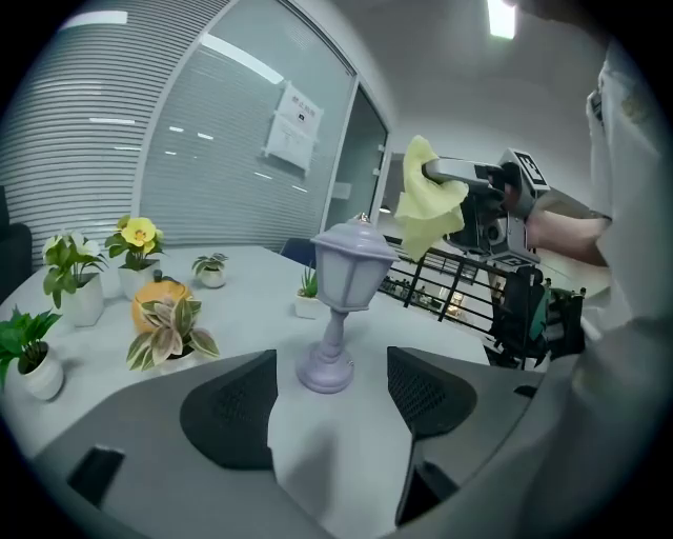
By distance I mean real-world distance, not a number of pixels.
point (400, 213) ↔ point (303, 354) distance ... 200 mm
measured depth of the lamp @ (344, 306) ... 134 mm
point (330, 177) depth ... 1110 mm
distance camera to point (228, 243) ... 697 mm
